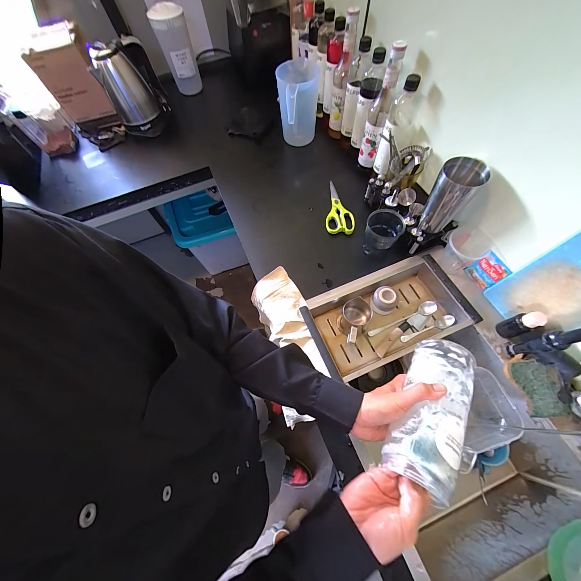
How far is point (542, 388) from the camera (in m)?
0.481
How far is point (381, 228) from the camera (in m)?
0.594
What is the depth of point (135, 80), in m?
0.748
